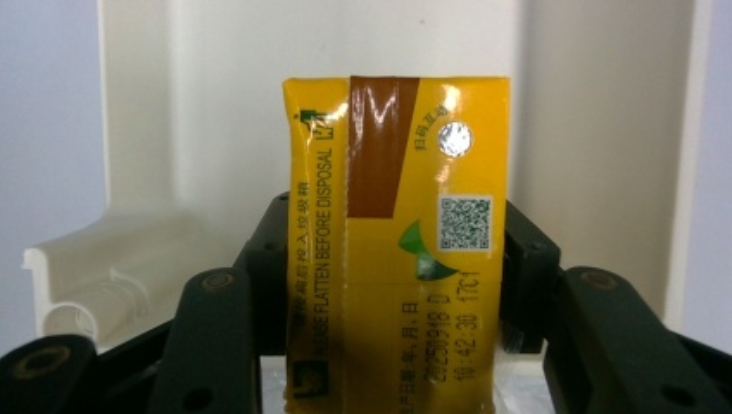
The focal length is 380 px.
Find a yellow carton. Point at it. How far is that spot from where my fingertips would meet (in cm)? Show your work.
Where the fingertips would meet: at (395, 228), depth ≈ 11.2 cm
Yellow carton: at (399, 138), depth ≈ 7.0 cm
Ahead = object depth − fingertip depth = 7.0 − 11.2 = -4.2 cm
Right of the fingertips ≈ -0.2 cm
Down from the fingertips ≈ -1.9 cm
Distance = √(ahead² + right² + down²) = √((-4.2)² + (-0.2)² + (-1.9)²) = 4.6 cm
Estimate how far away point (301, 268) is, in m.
0.073
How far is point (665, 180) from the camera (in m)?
0.178
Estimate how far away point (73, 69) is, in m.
0.189
